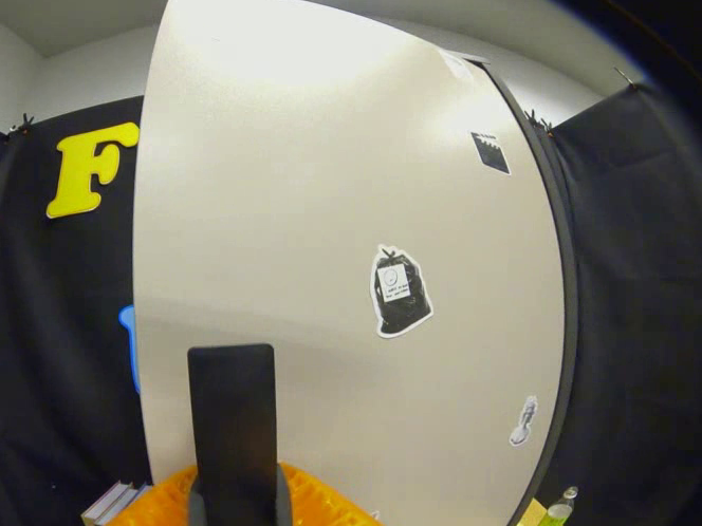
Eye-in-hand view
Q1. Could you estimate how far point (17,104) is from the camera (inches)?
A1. 30.0 inches.

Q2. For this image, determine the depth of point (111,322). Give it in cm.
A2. 65.6 centimeters.

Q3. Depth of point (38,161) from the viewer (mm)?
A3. The depth is 693 millimeters.

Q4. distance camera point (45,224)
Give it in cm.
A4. 66.2 centimeters.

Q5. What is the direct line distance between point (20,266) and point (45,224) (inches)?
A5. 6.1 inches or so.

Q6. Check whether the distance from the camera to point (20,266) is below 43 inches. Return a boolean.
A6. True

